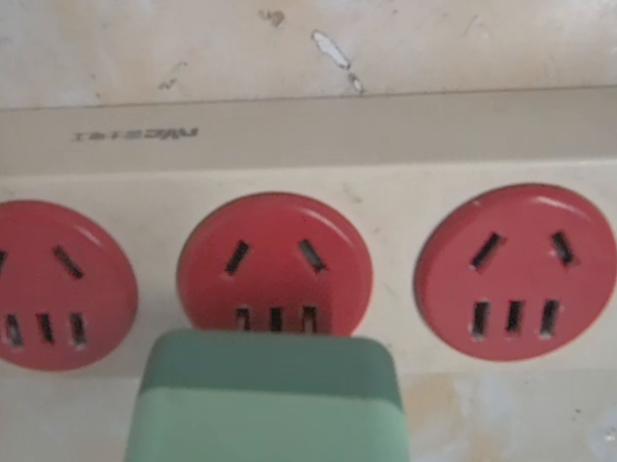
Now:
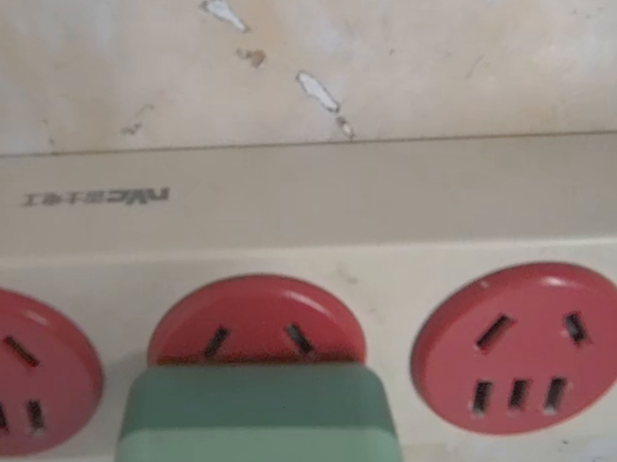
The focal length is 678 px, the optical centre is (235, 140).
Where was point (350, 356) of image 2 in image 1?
[358, 279]
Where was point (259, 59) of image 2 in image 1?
[278, 19]
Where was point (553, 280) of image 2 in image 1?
[540, 199]
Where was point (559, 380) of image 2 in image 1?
[552, 303]
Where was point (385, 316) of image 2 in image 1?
[389, 236]
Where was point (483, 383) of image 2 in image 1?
[481, 304]
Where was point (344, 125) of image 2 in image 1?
[355, 81]
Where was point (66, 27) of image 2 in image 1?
out of view
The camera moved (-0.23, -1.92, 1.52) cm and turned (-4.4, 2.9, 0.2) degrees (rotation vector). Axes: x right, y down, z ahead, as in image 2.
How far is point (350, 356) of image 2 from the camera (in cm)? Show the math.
Match in image 1: (358, 279)
Lens distortion: small, but non-square pixels can throw off triangulation
Depth by eye ≈ 10.7 cm
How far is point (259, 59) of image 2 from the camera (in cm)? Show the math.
Match in image 1: (278, 19)
Lens distortion: small, but non-square pixels can throw off triangulation
Depth by eye ≈ 11.4 cm
